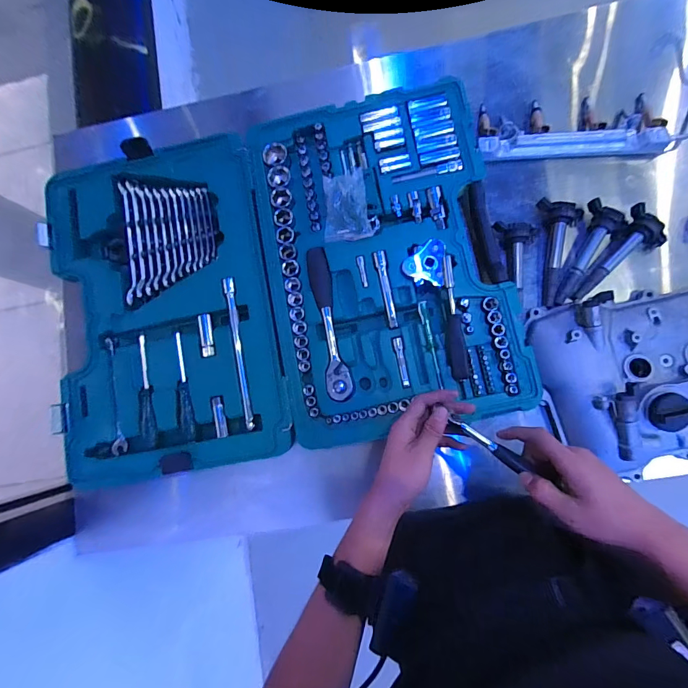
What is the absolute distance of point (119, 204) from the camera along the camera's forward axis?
0.650 metres

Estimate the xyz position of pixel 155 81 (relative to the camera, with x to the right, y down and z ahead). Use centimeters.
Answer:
(-62.4, -87.0, 121.6)

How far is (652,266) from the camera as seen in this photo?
1.929 ft

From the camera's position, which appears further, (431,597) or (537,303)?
(537,303)

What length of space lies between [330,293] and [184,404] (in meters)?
0.301

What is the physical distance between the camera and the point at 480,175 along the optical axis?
1.907 feet

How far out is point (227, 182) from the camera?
0.625 m

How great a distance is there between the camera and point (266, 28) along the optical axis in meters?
1.504

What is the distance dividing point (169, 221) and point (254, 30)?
4.536 feet

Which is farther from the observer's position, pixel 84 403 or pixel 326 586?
pixel 84 403

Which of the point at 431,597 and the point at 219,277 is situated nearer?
the point at 431,597

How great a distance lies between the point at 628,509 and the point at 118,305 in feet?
2.449

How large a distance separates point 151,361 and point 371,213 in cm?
44.5

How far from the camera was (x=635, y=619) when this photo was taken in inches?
12.18

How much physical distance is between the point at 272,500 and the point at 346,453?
0.145m

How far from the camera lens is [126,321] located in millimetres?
640

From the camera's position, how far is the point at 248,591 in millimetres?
1226

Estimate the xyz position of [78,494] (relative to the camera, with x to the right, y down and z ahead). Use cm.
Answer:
(-46.7, 26.5, 64.7)

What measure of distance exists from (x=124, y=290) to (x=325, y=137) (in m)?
0.434

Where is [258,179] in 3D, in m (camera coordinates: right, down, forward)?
(-0.144, -0.277, 0.620)

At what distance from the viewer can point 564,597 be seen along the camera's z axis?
0.331 metres

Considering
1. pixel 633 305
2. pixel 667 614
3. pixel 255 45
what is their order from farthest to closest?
pixel 255 45, pixel 633 305, pixel 667 614

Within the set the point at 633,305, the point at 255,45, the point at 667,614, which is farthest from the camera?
the point at 255,45
